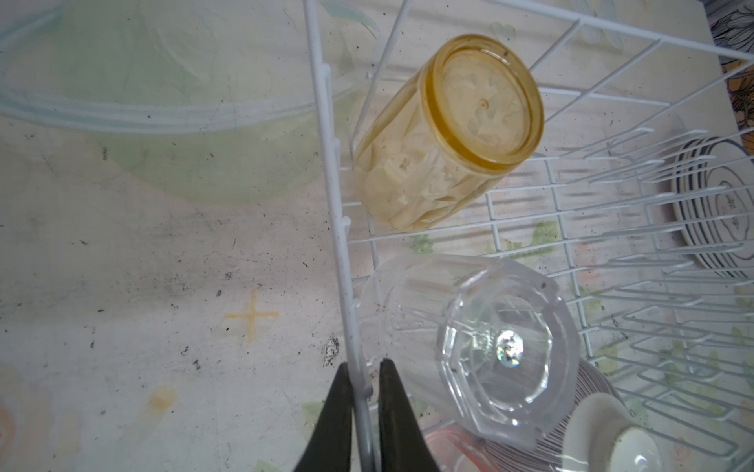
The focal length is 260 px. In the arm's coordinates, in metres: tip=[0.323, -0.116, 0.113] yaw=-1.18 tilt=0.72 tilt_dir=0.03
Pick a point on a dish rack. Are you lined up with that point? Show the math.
Dish rack: at (674, 313)
Where the gripper would land if it went straight down: (322, 332)
Offset right in the image ≈ 0.428 m
Offset up in the image ≈ -0.003 m
Image right, in the arm's axes = (cos(yaw), sin(yaw)) = (cos(-1.18), sin(-1.18)) = (0.381, -0.925)
Image up, in the arm's axes = (-sin(yaw), cos(yaw)) = (0.925, 0.381)
Move = offset right × image right + offset up × image up = 0.428 × (0.381, -0.925) + (-0.003) × (0.925, 0.381) = (0.160, -0.397) m
Goal = tip + move = (0.323, -0.116) + (0.160, -0.397) = (0.483, -0.513) m
Distance to move = √(0.160² + (-0.397)²) = 0.428 m
Lined up (within 0.02 m)? 0.428 ≥ 0.02, so no
